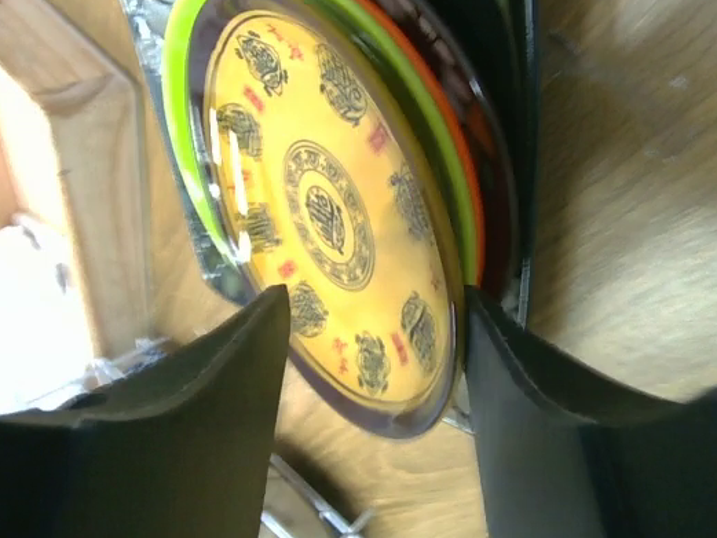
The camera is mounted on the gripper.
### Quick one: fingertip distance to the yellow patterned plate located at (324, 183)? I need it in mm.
47

